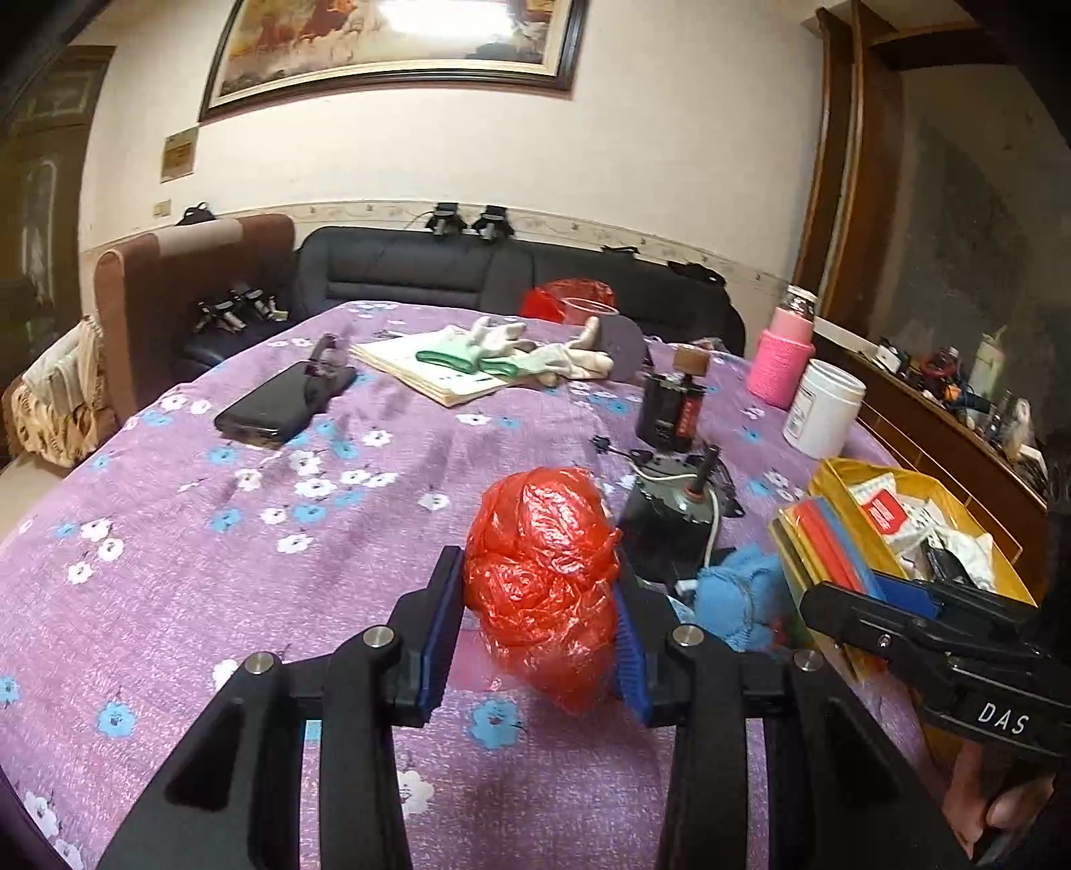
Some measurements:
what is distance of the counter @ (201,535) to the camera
~7 inches
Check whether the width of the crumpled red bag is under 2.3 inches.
yes
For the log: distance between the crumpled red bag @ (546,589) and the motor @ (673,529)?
~5 inches
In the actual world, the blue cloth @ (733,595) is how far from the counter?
~12 inches
